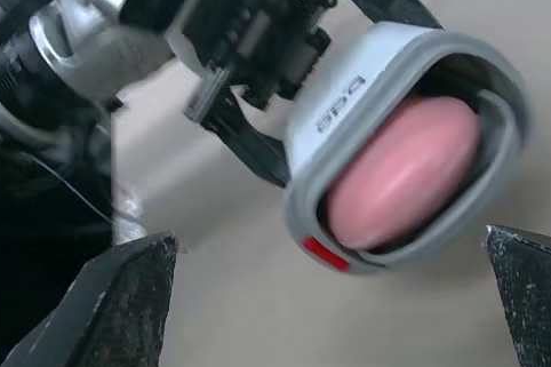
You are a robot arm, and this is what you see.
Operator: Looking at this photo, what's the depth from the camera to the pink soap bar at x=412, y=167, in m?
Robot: 0.113 metres
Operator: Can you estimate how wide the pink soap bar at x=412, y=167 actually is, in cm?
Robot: 2.5 centimetres
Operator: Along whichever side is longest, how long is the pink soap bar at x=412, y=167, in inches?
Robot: 1.9 inches
